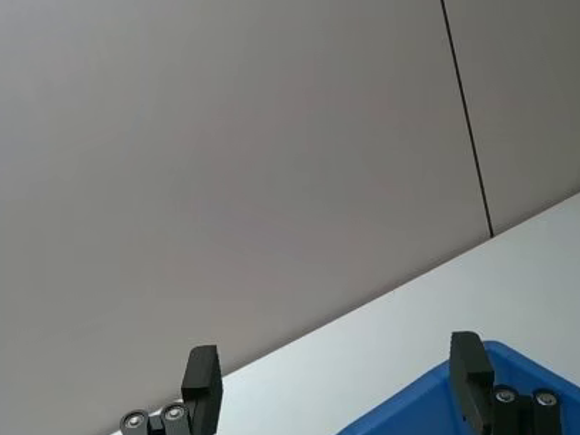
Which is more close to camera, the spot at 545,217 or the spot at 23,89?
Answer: the spot at 23,89
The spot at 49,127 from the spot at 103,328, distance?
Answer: about 190 millimeters
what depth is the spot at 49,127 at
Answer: about 477 millimeters
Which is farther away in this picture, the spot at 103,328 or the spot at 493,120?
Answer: the spot at 493,120
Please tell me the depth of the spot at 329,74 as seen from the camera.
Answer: about 559 millimeters
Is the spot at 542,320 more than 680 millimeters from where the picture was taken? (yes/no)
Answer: no
